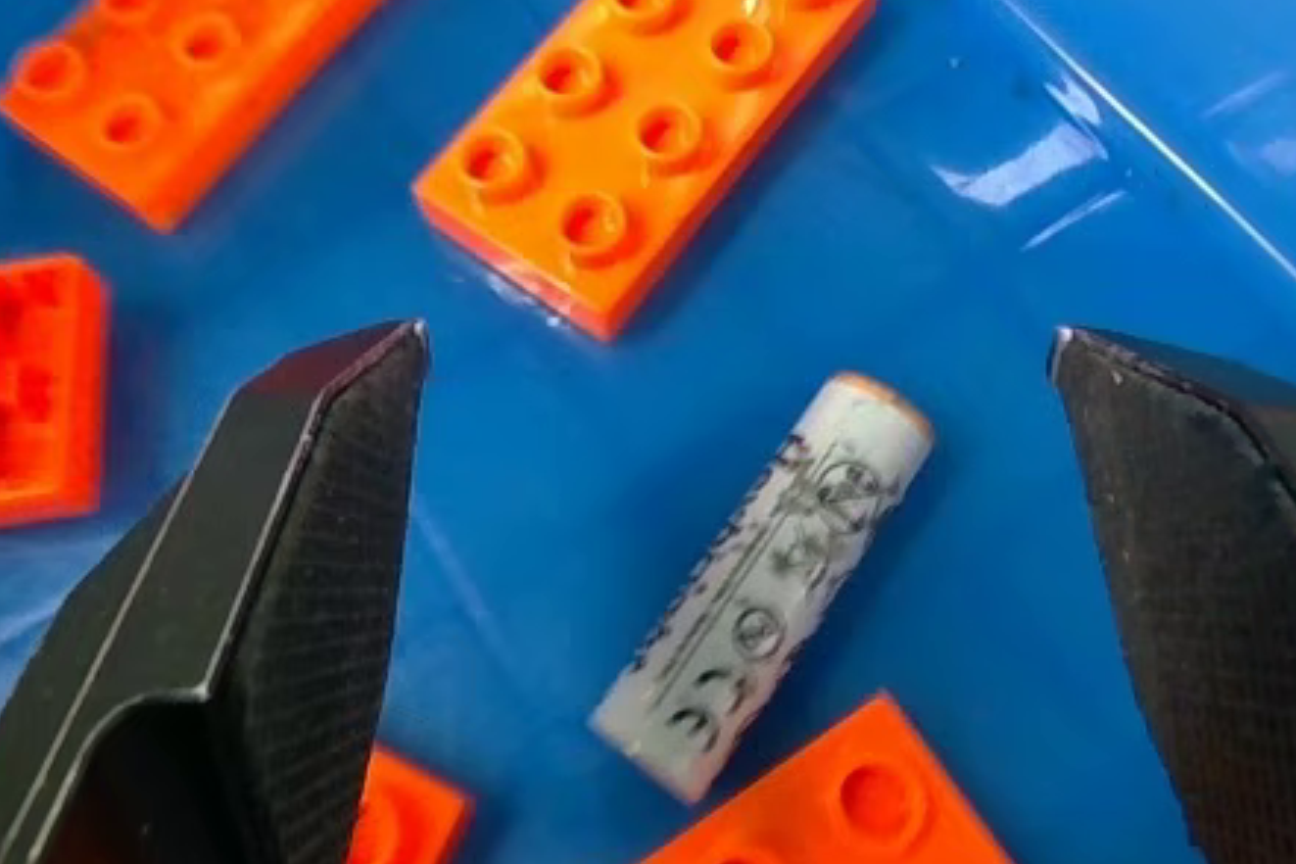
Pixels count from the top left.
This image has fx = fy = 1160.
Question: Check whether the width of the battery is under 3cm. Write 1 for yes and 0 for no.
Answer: 1

